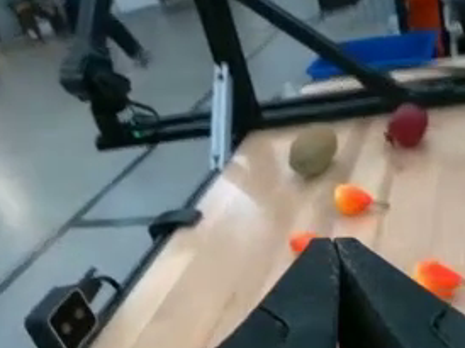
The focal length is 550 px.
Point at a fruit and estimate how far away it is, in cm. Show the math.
Location: (408, 121)
Opposite edges: (400, 145), (413, 106)
Size in pixels = sqrt((413 - 400)**2 + (145 - 106)**2) = 41 px
Physical size ~ 4.6 cm
Distance = focal length * physical size / size in pixels = 550 * 4.6 / 41 = 61.7 cm
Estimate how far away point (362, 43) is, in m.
2.536
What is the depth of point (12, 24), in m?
5.111
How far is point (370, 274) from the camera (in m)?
0.087
